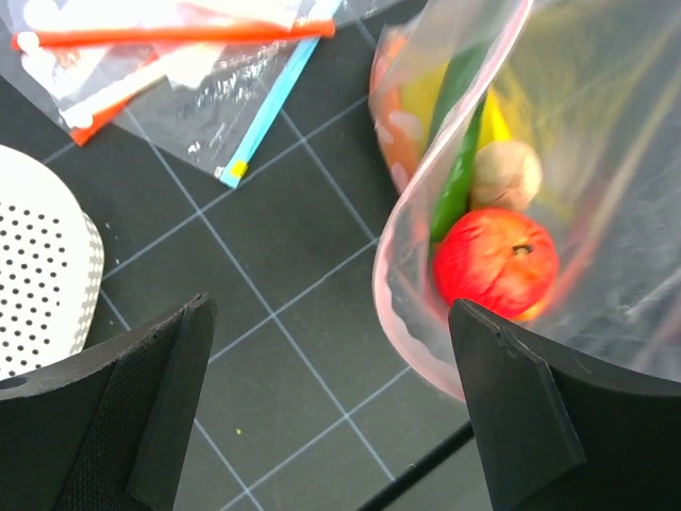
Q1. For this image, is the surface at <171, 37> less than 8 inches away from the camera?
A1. no

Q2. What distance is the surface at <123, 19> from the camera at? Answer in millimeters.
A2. about 348 millimeters

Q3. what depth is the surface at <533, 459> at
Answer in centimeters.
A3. about 8.7 centimeters

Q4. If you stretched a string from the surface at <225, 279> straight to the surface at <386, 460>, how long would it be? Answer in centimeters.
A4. about 20.9 centimeters

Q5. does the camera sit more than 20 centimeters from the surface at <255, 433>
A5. yes

